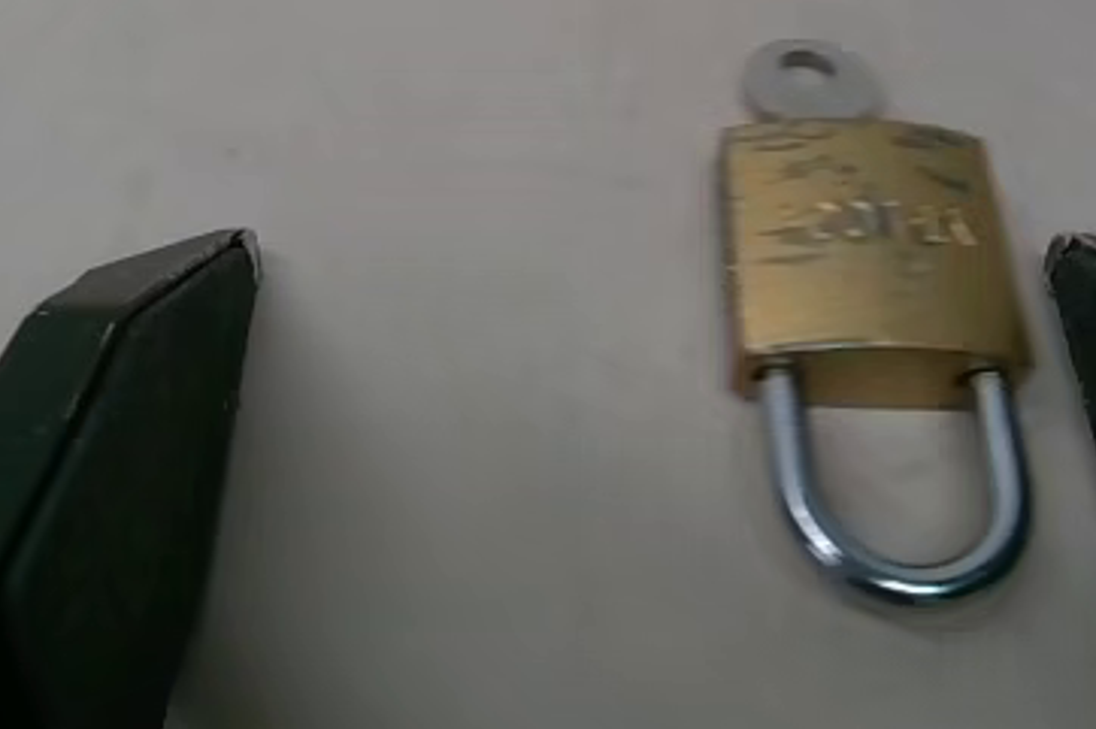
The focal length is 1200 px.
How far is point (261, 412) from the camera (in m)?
0.099
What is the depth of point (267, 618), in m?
0.089
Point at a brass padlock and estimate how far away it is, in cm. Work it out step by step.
Pixel: (870, 285)
Opposite edges: (733, 331), (1017, 312)
Size in the image = √((1017 - 733)² + (331 - 312)²) = 285 px
True size ≈ 2.4 cm
Depth = focal length × true size / size in the image = 1200 × 2.4 / 285 = 10.1 cm
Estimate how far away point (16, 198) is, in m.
0.111
